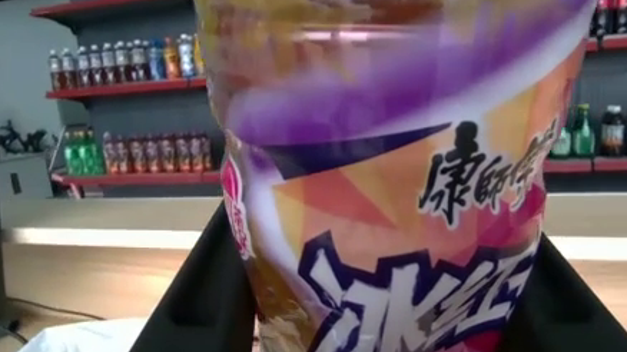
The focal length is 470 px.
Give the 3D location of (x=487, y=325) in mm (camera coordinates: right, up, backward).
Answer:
(30, -26, -79)

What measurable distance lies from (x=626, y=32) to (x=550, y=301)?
6.032 feet

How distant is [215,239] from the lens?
9.9 cm

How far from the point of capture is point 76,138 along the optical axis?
2.05 m

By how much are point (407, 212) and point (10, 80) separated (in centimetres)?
380.0

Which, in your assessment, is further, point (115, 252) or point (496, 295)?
point (115, 252)

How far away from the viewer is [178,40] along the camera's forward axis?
2010 millimetres

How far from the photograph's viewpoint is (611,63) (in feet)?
5.53

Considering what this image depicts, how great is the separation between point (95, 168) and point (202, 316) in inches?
86.64

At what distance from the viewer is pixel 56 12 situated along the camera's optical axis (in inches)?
78.35

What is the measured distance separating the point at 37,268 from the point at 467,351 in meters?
0.77

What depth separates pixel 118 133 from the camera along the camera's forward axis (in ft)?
7.52

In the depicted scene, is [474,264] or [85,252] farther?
[85,252]

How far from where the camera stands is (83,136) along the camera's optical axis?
208.4 centimetres

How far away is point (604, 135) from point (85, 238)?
170.8 centimetres

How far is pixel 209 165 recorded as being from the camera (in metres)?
2.03

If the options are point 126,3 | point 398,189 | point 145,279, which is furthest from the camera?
point 126,3

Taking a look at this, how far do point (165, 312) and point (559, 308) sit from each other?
0.07m

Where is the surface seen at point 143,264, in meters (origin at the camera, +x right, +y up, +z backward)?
(-0.233, -0.123, -0.650)

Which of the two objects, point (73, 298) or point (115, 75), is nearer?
point (73, 298)

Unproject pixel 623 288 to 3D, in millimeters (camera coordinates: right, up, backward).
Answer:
(314, -114, -455)

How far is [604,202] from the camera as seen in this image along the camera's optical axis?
43.5 centimetres

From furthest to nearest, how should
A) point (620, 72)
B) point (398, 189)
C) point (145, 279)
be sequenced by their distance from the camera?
point (620, 72) > point (145, 279) > point (398, 189)
